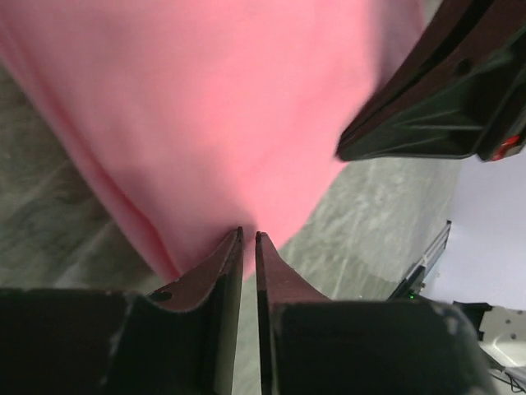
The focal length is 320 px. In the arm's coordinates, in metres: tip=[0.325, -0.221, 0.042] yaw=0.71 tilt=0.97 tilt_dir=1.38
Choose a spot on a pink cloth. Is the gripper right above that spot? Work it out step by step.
Pink cloth: pixel (201, 113)
Where the gripper would land: (223, 227)
Error right in the picture ~ -0.010 m
Error up in the picture ~ 0.056 m
Picture right, in the arm's axes = (cos(yaw), sin(yaw)) = (cos(0.71), sin(0.71)) = (0.758, 0.652)
Picture up, in the arm's axes = (-sin(yaw), cos(yaw)) = (-0.652, 0.758)
Move = error right * picture right + error up * picture up = -0.010 * (0.758, 0.652) + 0.056 * (-0.652, 0.758) = (-0.044, 0.036) m
Goal = tip + move = (0.325, -0.221) + (-0.044, 0.036) = (0.281, -0.185) m
Length of the move = sqrt((-0.044)**2 + 0.036**2) = 0.057 m
Lined up (within 0.02 m)? 0.057 >= 0.02, so no
